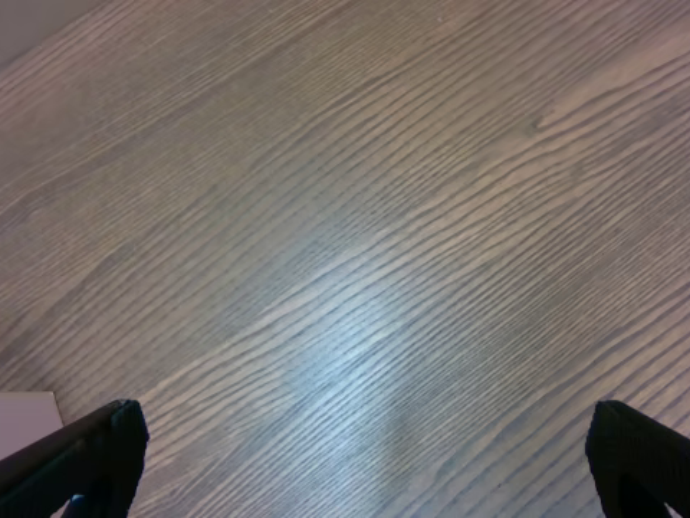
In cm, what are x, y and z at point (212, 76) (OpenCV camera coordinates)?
(-12.4, -17.0, 43.7)

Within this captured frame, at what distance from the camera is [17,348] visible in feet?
1.282

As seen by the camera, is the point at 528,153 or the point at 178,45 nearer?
the point at 528,153

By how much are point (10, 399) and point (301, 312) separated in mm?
213

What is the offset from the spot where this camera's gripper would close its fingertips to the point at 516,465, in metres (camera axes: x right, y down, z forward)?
(0.114, 0.106, 0.218)

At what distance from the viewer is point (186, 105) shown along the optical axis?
17.05 inches

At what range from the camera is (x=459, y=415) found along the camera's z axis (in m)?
0.327

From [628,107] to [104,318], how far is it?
462 millimetres

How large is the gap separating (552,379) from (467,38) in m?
0.296

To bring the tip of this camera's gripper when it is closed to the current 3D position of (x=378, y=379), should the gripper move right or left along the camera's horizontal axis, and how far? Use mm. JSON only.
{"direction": "right", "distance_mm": 22}

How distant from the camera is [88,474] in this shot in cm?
7.9

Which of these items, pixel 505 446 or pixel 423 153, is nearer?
pixel 505 446

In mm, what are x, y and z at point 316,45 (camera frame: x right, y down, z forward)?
(-26, -198, 430)

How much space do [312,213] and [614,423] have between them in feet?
1.044

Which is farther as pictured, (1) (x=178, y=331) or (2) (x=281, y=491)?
(1) (x=178, y=331)

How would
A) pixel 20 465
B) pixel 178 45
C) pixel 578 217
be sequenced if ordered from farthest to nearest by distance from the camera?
pixel 178 45, pixel 578 217, pixel 20 465

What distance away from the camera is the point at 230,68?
0.437 meters

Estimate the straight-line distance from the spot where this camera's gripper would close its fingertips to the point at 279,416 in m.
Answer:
0.268

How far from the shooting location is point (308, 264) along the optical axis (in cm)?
37.4

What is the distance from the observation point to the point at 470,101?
0.392 m

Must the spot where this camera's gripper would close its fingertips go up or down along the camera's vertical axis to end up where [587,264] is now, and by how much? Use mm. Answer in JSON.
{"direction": "up", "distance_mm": 31}

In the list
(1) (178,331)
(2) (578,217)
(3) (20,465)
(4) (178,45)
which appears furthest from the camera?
(4) (178,45)

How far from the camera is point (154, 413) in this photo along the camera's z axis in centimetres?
35.9

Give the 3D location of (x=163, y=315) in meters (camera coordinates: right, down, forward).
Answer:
(-0.146, 0.046, 0.380)

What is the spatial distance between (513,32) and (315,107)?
0.187 meters

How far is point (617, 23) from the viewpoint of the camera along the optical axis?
1.287 feet

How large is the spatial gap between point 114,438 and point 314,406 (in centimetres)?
26.9
